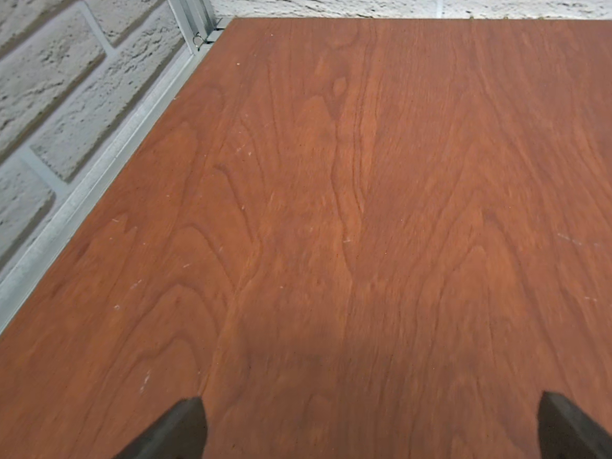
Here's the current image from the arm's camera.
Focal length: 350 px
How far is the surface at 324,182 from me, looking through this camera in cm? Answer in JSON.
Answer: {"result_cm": 24.4}
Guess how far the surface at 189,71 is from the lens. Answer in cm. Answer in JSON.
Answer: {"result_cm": 42.4}
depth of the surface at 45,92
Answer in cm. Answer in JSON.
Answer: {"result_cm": 31.6}
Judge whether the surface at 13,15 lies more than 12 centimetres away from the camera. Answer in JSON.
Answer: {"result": true}
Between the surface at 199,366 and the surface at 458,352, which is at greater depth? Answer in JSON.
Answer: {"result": "surface at 199,366"}
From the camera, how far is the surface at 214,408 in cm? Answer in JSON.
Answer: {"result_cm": 17.8}
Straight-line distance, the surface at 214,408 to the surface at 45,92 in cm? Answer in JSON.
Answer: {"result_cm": 27.7}
